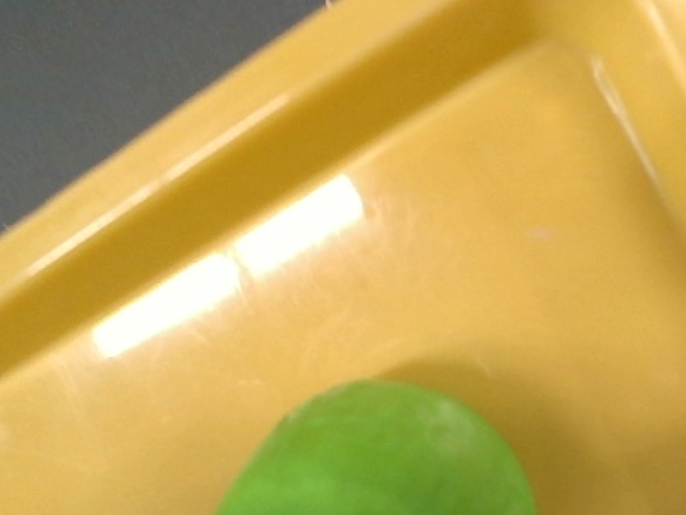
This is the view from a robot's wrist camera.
How far does the tray floor at (585,249) lie from the point of view of this shot? A rough figure will do. Don't use digits. Write "None" for anything that's not in the picture.
Answer: sixteen centimetres
Report the depth value at pixel (42,430). A rough figure will do. Don't use digits.
Answer: twenty-one centimetres
